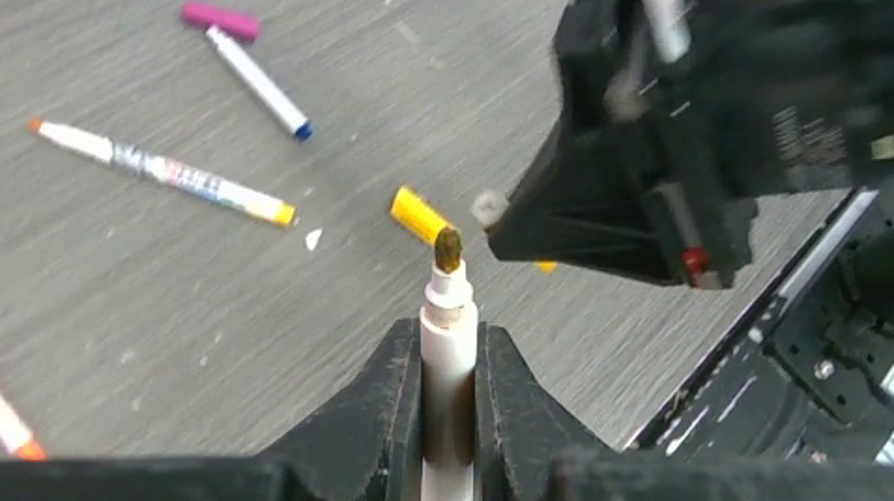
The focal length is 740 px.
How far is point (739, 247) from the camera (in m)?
0.22
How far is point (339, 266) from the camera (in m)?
0.38
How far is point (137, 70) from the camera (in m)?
0.39
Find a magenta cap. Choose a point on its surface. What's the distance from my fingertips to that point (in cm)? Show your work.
Where the fingertips would meet: pixel (442, 339), depth ≈ 14.9 cm
Magenta cap: pixel (242, 27), depth ≈ 40.9 cm
Forward = object depth − fingertip depth = 40.9 − 14.9 = 26.0 cm
Right of the fingertips ≈ -11.6 cm
Down from the fingertips ≈ -14.5 cm
Total distance = √(forward² + right² + down²) = √(26.0² + (-11.6)² + (-14.5)²) = 32.0 cm
